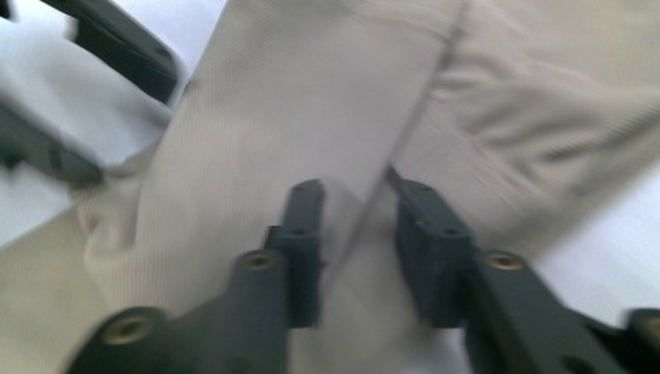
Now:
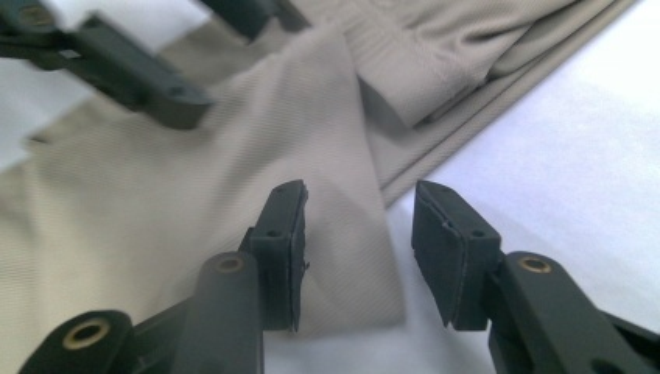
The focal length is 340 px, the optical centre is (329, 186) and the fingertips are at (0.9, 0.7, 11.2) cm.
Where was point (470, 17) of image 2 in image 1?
[546, 129]
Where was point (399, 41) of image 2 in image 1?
[458, 148]
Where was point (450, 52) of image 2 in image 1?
[522, 174]
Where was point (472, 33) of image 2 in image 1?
[548, 151]
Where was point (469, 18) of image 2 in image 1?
[544, 129]
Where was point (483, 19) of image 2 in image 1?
[561, 132]
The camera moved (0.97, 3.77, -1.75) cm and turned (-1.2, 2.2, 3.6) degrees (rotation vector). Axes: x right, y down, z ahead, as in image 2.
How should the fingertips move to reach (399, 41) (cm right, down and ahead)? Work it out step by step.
Match in image 1: (458, 148)
Lens distortion: small
With the camera's turn undone = (458, 148) rotated by (1.2, -2.2, -3.6) degrees = (441, 134)
Parallax in y = 134 − 41 = 93 px
Pixels from centre = 134 − 186 = -52 px
Depth = (focal length × move down − pixels from centre × move ahead) / parallax = (340 × 3.77 − (-52) × (-1.75)) / 93 = (1281.8 − 91) / 93 = 1190.8 / 93 = 12.8 cm
Right of the camera = (x − centre x) × depth / focal length = (399 − 329) × 12.8 / 340 = 2.6 cm
Down from the camera = (y − centre y) × depth / focal length = (41 − 186) × 12.8 / 340 = -5.5 cm
Offset = (right, down, depth) − fingertips = (2.6, -5.5, 12.8) − (0.9, 0.7, 11.2) = (1.7, -6.2, 1.6) cm
Between the fingers? no
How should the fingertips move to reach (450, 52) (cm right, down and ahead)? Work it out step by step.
Match in image 1: (522, 174)
Lens distortion: small
With the camera's turn undone = (522, 174) rotated by (1.2, -2.2, -3.6) degrees = (504, 156)
Parallax in y = 156 − 52 = 104 px
Pixels from centre = 156 − 186 = -30 px
Depth = (focal length × move down − pixels from centre × move ahead) / parallax = (340 × 3.77 − (-30) × (-1.75)) / 104 = (1281.8 − 52.5) / 104 = 1229.3 / 104 = 11.8 cm
Right of the camera = (x − centre x) × depth / focal length = (450 − 329) × 11.8 / 340 = 4.2 cm
Down from the camera = (y − centre y) × depth / focal length = (52 − 186) × 11.8 / 340 = -4.7 cm
Offset = (right, down, depth) − fingertips = (4.2, -4.7, 11.8) − (0.9, 0.7, 11.2) = (3.3, -5.4, 0.6) cm
Between the fingers? no
